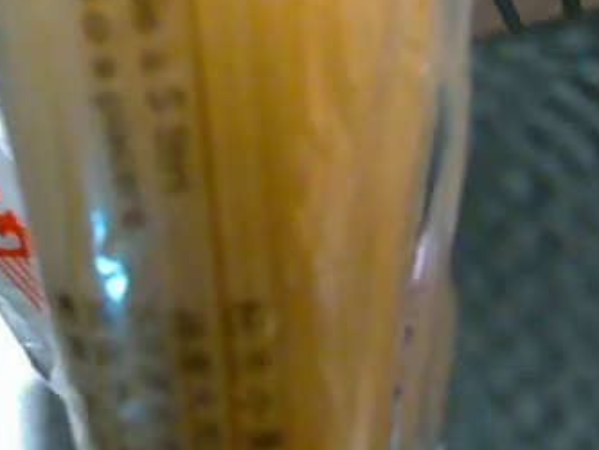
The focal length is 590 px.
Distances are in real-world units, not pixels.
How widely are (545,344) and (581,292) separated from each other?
0.132ft

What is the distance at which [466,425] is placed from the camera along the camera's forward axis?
405 millimetres

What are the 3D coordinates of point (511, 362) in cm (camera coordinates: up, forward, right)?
(-9.1, 39.5, 14.0)

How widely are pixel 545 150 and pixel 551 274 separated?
8.2 centimetres

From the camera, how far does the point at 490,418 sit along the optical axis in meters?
0.397

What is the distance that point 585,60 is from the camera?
389 mm

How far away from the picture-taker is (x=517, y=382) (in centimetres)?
39.2

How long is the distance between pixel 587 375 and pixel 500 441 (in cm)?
7.1

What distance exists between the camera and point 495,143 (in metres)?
0.415

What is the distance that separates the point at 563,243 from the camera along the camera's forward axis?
386mm

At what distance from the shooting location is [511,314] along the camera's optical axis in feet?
1.309

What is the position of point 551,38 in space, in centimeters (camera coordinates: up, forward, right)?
(12.5, 40.2, 16.8)

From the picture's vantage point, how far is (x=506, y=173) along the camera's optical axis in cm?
41.0

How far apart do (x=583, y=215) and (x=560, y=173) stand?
1.20 inches

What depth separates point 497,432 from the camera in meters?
0.394

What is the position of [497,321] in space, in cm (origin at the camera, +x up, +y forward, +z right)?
(-6.5, 40.3, 13.3)
